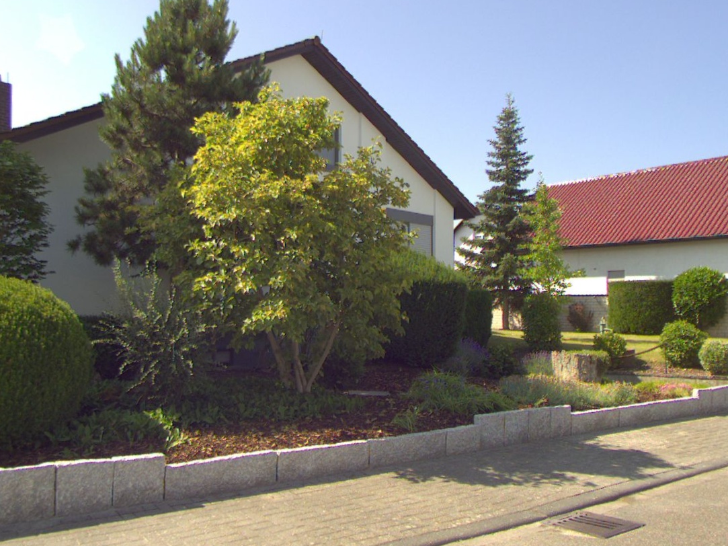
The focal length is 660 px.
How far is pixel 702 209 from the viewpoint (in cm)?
3016

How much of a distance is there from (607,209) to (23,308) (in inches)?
1269

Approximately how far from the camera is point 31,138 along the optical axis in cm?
1127

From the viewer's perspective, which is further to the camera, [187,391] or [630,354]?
[630,354]

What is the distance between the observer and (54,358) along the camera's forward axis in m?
5.53

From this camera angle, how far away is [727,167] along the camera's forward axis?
32.6 meters

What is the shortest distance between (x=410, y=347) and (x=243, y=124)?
5725 mm

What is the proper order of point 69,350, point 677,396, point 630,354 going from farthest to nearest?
point 630,354
point 677,396
point 69,350

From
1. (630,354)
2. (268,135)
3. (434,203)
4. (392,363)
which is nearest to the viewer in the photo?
(268,135)

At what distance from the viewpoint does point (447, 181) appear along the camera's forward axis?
20.2 m

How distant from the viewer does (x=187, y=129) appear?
8993 mm

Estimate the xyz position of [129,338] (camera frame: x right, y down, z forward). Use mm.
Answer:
(-2441, 651, 6615)

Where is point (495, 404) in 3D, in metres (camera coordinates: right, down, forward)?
(1.54, 1.52, 8.14)

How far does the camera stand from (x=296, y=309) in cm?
657

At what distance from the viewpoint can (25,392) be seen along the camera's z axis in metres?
5.25

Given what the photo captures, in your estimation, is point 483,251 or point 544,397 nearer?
point 544,397

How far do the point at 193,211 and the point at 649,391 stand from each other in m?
7.18

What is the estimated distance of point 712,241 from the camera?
29525 millimetres

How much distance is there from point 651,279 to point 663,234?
161 inches

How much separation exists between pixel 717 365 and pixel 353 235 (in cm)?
1266

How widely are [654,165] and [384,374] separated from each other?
98.7ft

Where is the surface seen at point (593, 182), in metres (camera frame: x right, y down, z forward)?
(12.14, -4.66, 37.53)

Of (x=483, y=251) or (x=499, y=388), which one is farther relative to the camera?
(x=483, y=251)
